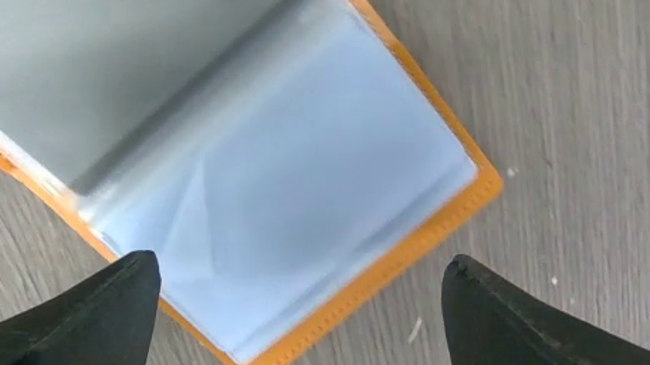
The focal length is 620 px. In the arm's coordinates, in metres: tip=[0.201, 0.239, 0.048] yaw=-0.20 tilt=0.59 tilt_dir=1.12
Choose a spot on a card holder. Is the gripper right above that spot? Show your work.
Card holder: at (132, 29)
Going straight down, the gripper lands at: (281, 228)
Offset right in the image: about -0.037 m
Offset up in the image: about 0.055 m
Image right, in the arm's axes = (cos(yaw), sin(yaw)) = (cos(-0.20), sin(-0.20)) = (0.980, -0.199)
Image up, in the arm's axes = (-sin(yaw), cos(yaw)) = (0.199, 0.980)
Move = offset right * image right + offset up * image up = -0.037 * (0.980, -0.199) + 0.055 * (0.199, 0.980) = (-0.025, 0.061) m
Target = tip + move = (0.201, 0.239) + (-0.025, 0.061) = (0.176, 0.300) m
Length of the move = sqrt((-0.025)^2 + 0.061^2) = 0.066 m
Lined up (within 0.02 m)? 0.066 >= 0.02, so no
